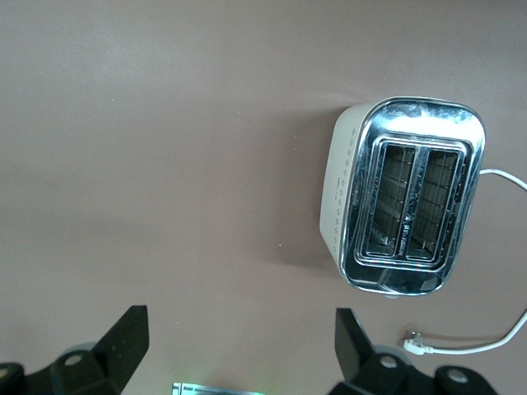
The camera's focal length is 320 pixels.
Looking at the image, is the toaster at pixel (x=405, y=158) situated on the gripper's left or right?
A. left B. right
B
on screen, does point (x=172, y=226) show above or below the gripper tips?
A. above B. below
A
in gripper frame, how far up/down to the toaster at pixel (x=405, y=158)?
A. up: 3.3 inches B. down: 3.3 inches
A
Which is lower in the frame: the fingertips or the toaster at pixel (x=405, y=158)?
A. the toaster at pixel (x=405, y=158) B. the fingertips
B
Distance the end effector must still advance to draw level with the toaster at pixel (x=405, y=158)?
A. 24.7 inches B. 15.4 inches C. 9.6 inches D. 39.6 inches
C
